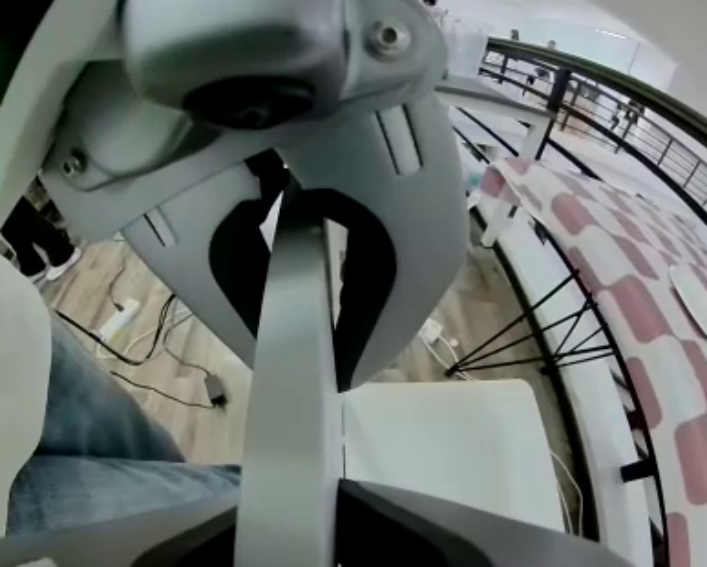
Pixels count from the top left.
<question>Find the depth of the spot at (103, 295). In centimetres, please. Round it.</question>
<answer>It's roughly 110 centimetres from the lens.</answer>
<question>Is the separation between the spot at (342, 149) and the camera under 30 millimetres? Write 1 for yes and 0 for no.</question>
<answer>0</answer>
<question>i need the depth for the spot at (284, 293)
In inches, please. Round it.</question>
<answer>The spot at (284, 293) sits about 3 inches away.</answer>
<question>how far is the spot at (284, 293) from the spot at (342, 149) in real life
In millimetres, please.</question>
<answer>roughly 43 millimetres</answer>
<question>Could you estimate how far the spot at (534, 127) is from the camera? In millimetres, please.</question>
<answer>The camera is 1042 millimetres from the spot at (534, 127).</answer>
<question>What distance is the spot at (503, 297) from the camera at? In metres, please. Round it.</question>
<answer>The spot at (503, 297) sits about 1.25 metres away.</answer>
